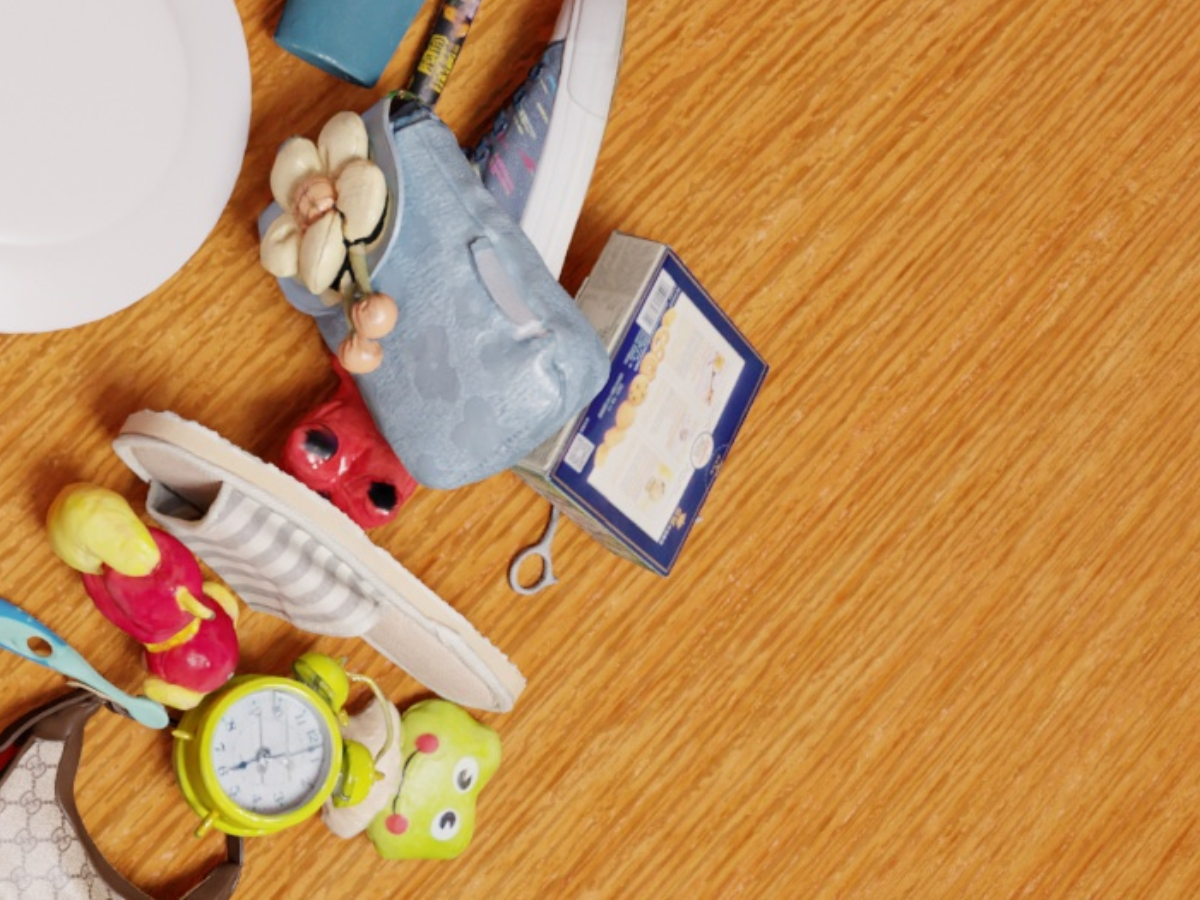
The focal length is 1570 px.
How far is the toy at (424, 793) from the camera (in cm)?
87.4
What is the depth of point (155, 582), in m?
0.749
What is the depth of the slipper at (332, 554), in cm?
81.0
